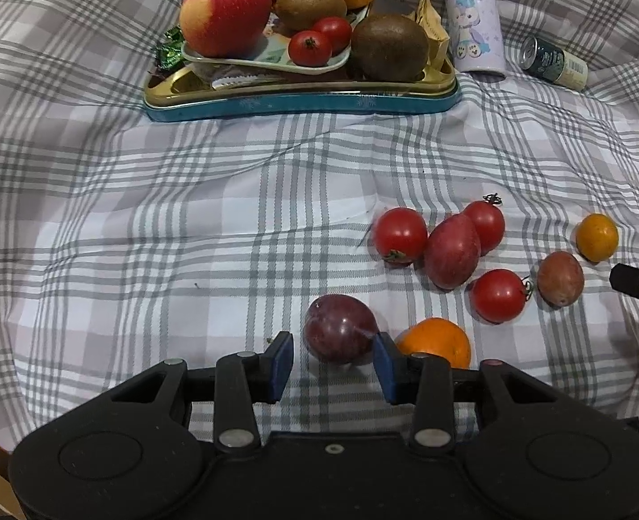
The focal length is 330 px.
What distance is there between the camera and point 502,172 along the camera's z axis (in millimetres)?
251

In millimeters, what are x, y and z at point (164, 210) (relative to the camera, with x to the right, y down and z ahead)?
(-113, -36, 221)

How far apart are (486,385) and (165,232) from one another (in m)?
0.216

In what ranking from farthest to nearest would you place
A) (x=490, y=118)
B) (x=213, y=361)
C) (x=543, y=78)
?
(x=543, y=78) → (x=490, y=118) → (x=213, y=361)

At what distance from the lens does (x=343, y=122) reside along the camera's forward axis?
10.36 inches

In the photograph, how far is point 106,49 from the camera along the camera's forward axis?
251mm

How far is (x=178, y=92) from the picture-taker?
26.2 cm

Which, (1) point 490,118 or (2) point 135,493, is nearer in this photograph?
(2) point 135,493

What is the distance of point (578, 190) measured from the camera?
24.2 cm

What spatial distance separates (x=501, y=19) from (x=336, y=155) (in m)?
0.345

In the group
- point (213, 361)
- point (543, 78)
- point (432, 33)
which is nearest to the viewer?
point (213, 361)

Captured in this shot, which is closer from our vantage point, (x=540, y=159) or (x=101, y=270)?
(x=101, y=270)

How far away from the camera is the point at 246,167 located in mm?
247

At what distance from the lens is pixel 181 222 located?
22.0cm

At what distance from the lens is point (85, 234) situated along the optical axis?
21.9 cm

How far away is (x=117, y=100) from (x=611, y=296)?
19.15 inches

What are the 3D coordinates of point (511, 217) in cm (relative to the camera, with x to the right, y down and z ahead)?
(14.6, -3.3, 22.2)

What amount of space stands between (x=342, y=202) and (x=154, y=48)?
0.312 meters

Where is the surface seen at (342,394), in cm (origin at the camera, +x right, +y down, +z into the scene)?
(1.3, 7.7, 18.0)

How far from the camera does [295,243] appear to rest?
0.216m

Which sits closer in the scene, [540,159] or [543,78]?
[540,159]

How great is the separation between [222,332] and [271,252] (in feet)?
0.195

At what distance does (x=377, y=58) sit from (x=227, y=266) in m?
0.192
